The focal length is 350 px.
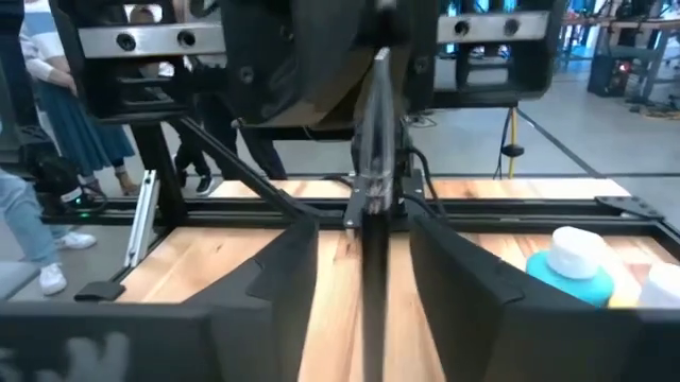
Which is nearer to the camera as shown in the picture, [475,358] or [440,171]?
[475,358]

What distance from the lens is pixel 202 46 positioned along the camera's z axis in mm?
123

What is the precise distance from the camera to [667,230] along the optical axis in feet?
1.482

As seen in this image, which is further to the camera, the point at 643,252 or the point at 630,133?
the point at 630,133

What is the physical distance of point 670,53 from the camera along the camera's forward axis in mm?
3550

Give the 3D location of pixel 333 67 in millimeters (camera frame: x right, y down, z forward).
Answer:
(-1, -27, 73)

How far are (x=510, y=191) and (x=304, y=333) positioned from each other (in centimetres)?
60.6

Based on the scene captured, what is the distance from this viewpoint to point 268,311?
2.31 inches

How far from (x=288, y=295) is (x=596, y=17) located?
5437 millimetres

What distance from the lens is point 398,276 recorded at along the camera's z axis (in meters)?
0.439

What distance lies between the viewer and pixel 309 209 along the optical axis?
55.1cm

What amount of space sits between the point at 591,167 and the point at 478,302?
10.330 ft

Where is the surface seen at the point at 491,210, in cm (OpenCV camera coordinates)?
(24.2, 2.9, 53.9)

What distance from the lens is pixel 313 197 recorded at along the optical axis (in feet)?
2.004

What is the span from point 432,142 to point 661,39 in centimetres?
269.1

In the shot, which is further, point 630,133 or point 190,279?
point 630,133

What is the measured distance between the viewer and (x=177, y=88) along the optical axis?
0.135m

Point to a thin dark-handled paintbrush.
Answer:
(371,287)
